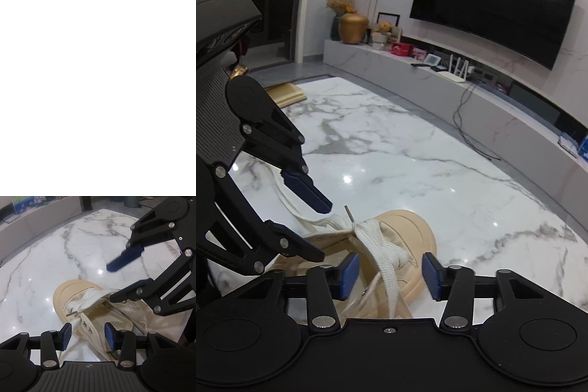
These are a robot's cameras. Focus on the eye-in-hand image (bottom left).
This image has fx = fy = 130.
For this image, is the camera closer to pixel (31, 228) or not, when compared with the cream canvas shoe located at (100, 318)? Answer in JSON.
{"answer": false}

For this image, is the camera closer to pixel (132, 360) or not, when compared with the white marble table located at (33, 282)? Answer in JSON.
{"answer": true}

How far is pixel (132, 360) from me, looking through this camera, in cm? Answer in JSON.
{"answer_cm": 6.4}

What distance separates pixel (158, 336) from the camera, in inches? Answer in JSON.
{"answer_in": 3.7}

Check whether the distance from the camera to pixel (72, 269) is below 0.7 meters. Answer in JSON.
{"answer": true}

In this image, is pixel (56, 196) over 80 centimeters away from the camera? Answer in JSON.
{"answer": true}

